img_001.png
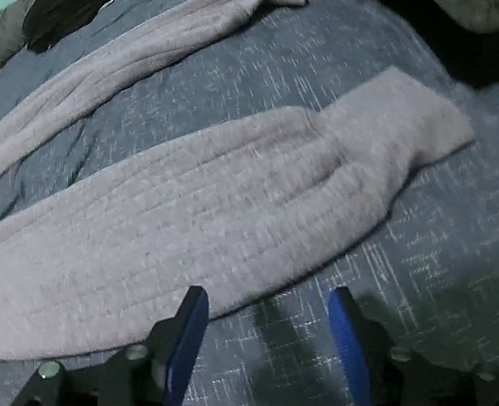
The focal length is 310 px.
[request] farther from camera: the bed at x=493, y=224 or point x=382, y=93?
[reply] point x=382, y=93
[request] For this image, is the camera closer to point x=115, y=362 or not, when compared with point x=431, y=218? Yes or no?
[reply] Yes.
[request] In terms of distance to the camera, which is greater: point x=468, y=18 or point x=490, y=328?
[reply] point x=468, y=18
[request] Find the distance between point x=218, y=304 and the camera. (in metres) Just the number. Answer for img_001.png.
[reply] 0.157
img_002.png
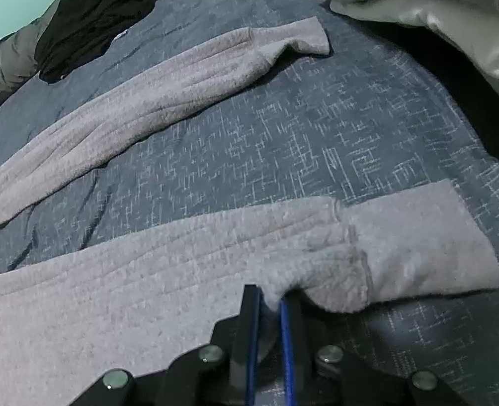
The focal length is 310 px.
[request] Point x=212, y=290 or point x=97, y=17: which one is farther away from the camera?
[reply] point x=97, y=17
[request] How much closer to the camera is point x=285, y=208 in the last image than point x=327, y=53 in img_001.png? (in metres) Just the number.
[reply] 0.042
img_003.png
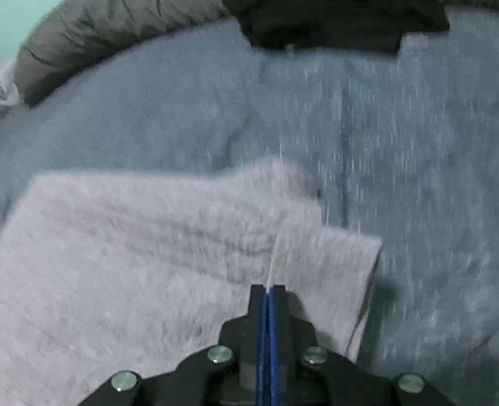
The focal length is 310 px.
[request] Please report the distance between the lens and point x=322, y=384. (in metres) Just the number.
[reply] 0.068
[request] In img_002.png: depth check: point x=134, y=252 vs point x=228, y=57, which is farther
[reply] point x=228, y=57
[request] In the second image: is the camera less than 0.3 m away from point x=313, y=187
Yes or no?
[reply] Yes.
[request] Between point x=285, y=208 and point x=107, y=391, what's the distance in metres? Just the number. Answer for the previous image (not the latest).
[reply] 0.148
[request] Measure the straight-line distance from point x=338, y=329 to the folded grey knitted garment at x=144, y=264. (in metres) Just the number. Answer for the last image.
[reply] 0.099
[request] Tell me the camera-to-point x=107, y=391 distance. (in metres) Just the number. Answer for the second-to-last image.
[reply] 0.060
